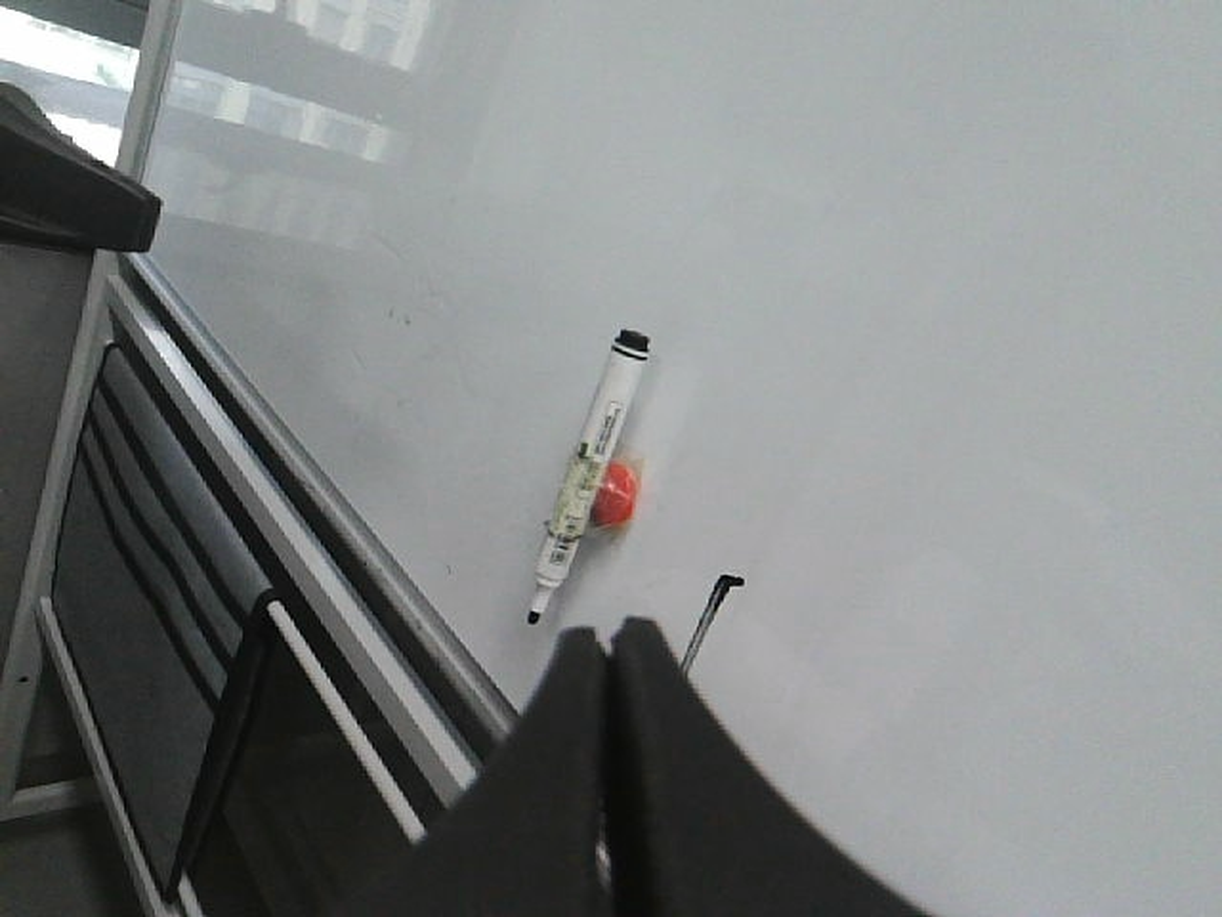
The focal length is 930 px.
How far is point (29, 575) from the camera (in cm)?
99.7
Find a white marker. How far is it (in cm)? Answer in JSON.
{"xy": [631, 352], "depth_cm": 38.2}
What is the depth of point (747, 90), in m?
0.366
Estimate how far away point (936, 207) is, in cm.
30.9
